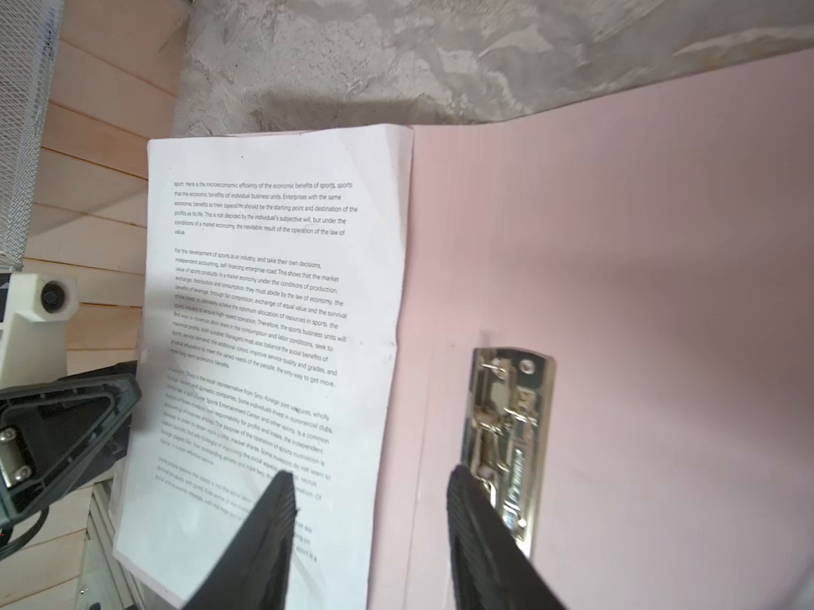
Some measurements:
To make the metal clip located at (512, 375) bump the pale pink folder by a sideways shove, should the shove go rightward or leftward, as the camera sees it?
rightward
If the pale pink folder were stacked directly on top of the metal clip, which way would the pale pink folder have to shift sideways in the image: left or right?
left
